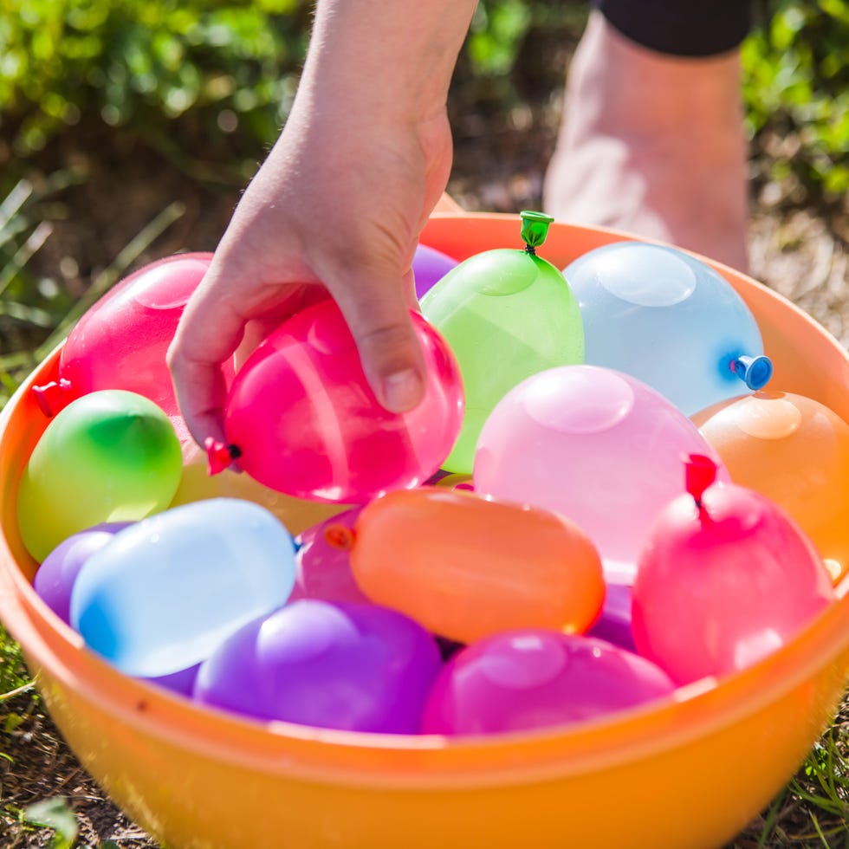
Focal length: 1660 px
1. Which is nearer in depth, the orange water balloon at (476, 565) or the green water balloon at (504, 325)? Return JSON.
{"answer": "orange water balloon"}
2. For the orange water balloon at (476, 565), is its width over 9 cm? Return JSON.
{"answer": false}
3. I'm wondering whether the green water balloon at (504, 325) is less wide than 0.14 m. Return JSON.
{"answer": true}
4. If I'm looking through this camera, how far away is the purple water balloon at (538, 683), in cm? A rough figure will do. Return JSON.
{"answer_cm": 45}
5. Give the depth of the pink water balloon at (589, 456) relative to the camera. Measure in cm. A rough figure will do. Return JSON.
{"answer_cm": 52}
